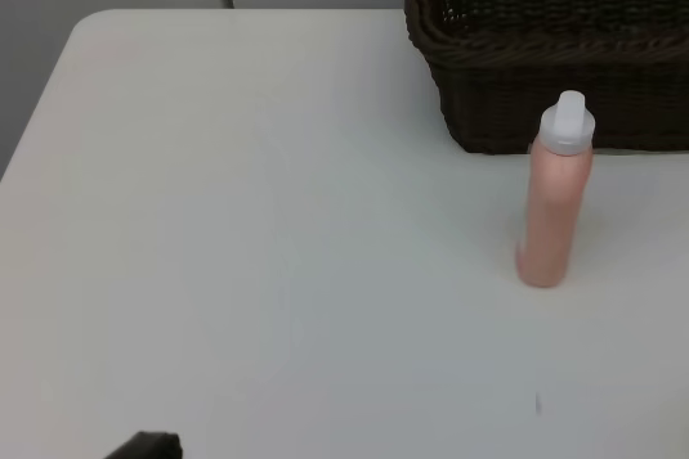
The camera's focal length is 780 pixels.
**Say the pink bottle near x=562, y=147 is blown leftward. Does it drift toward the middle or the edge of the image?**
the middle

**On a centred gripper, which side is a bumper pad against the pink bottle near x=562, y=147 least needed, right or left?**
left

